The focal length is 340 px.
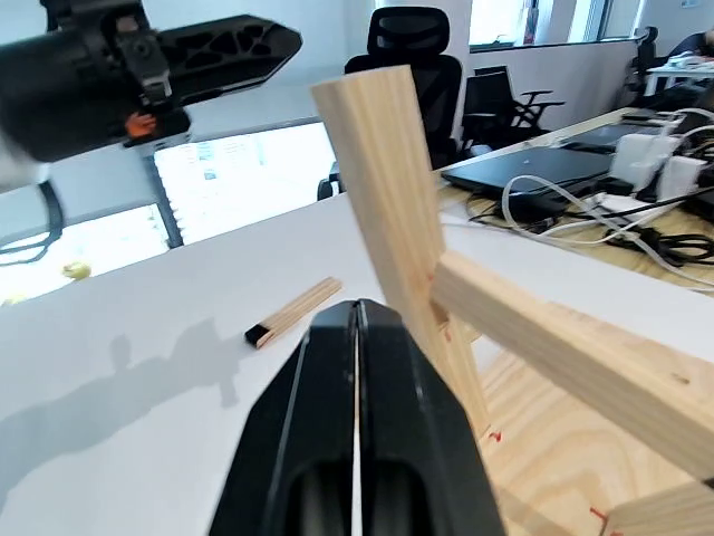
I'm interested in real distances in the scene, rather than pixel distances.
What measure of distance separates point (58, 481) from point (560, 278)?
20.74 inches

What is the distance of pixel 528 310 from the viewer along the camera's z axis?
11.6cm

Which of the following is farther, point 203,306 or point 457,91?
point 457,91

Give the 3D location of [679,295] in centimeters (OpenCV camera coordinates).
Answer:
(35.8, 0.8, 37.4)

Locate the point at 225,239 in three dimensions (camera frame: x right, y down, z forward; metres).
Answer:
(-0.225, -0.084, 0.585)

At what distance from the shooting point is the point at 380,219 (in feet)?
0.421

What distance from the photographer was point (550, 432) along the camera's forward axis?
232mm

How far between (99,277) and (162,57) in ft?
1.561

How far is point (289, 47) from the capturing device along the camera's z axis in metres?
0.182

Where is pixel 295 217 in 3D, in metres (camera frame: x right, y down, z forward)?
(-0.117, -0.135, 0.644)

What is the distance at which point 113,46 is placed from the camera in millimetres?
144

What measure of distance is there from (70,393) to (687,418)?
434mm

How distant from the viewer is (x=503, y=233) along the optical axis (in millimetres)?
525

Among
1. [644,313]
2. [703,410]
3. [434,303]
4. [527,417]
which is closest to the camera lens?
[703,410]

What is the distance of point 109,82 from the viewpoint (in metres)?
0.146

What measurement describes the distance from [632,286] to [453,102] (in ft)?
4.383

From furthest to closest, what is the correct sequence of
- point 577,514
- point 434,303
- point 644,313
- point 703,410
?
point 644,313 → point 577,514 → point 434,303 → point 703,410

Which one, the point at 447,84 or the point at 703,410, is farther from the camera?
the point at 447,84

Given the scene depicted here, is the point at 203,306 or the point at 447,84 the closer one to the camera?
the point at 203,306

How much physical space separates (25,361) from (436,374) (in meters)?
0.481

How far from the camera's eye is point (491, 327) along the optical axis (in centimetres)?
12.4

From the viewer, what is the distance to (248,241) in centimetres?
56.9

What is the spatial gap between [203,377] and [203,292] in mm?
160
